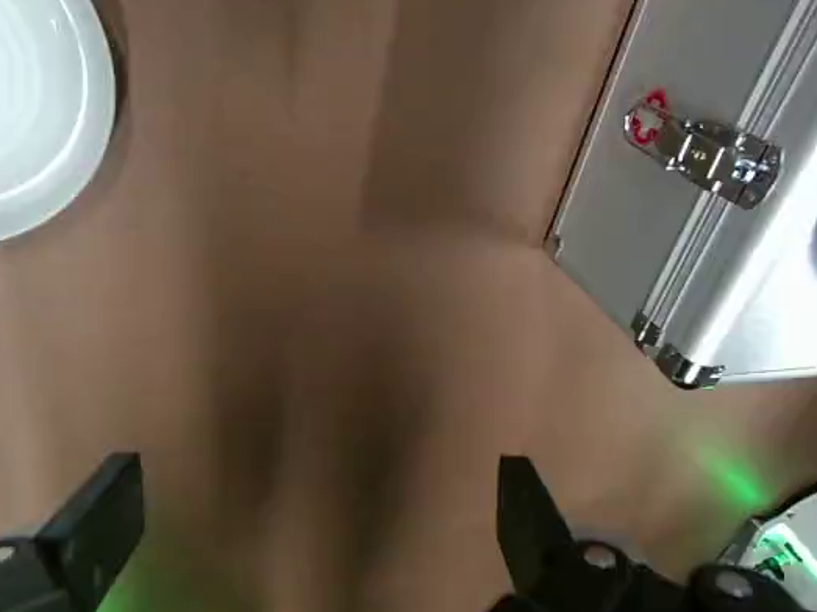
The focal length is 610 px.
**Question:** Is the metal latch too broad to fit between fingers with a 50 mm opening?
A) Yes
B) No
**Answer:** B

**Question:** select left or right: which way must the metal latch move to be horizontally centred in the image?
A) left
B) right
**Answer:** A

